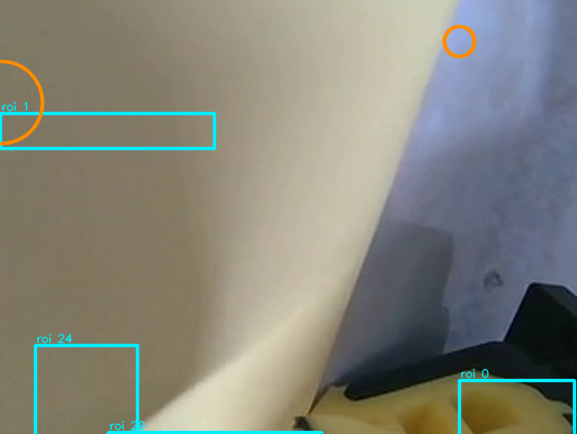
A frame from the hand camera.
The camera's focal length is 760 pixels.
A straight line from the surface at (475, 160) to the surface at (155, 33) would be 10.0 centimetres long.
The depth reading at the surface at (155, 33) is 7.8 centimetres.
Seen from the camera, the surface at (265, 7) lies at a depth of 8.8 centimetres.
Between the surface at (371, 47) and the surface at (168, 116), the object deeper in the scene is the surface at (371, 47).
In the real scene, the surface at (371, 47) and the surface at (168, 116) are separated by 3.7 centimetres, point to point.
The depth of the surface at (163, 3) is 7.8 centimetres.
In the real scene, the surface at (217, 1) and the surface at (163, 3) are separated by 0.7 centimetres, point to point.
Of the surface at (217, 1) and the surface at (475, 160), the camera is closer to the surface at (217, 1).
